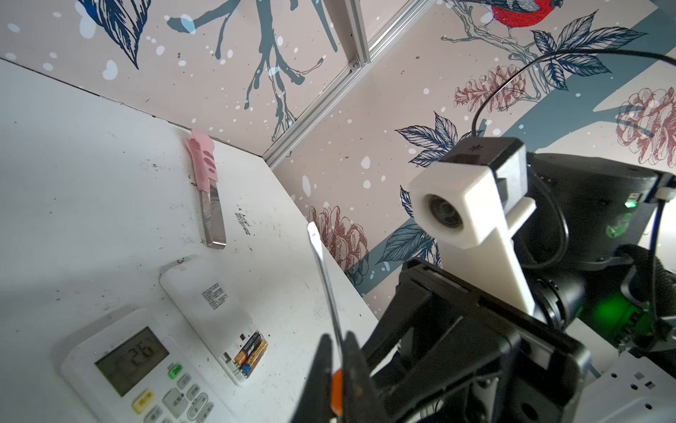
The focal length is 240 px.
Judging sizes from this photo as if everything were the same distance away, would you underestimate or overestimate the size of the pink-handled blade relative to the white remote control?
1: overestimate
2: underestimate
2
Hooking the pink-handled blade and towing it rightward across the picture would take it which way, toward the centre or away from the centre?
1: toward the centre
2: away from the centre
1
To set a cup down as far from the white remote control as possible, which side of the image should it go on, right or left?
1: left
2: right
2
